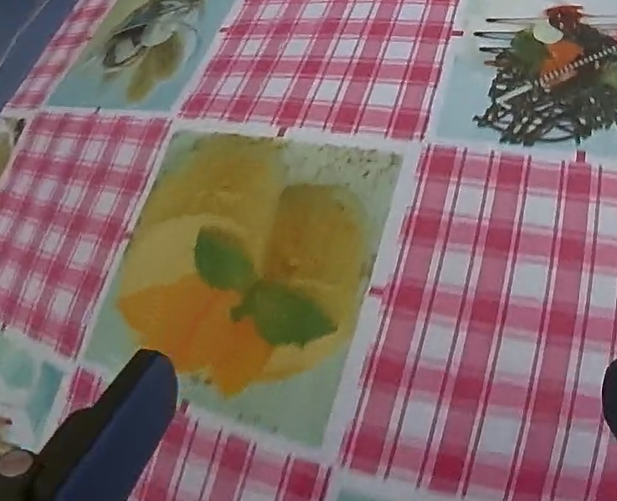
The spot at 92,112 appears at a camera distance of 0.269 m.
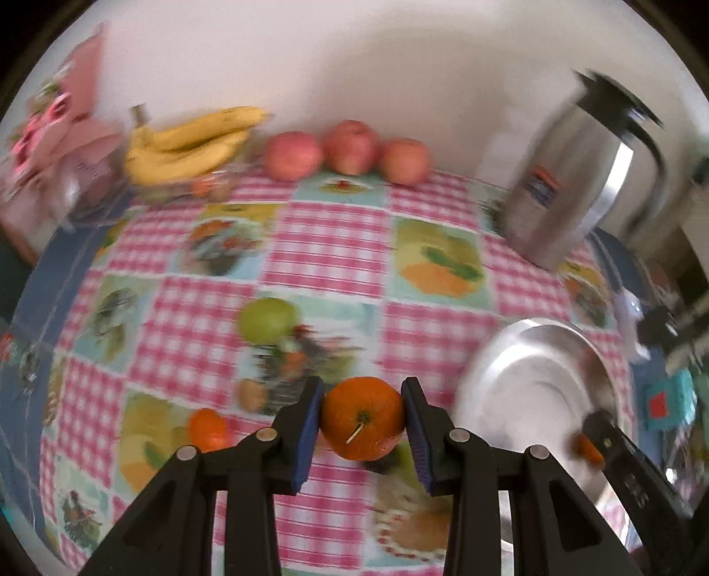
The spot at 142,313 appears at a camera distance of 0.226 m.
